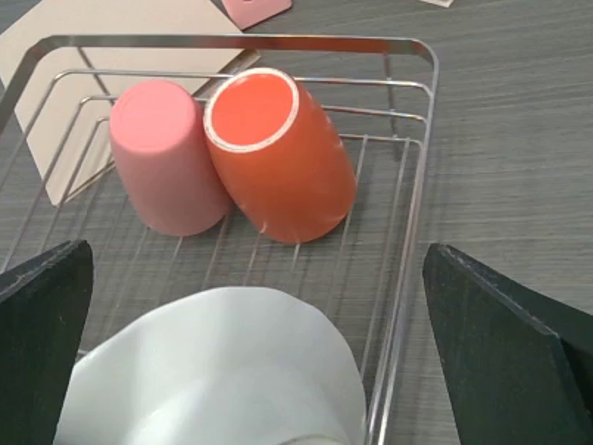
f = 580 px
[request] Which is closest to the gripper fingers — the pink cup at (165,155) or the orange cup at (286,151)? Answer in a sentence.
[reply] Between the pink cup at (165,155) and the orange cup at (286,151), my fingertips are closest to the orange cup.
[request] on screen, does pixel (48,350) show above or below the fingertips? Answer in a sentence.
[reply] Pixel (48,350) appears below the fingertips in the camera image.
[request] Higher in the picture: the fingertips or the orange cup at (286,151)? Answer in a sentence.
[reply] The orange cup at (286,151) is higher in the picture.
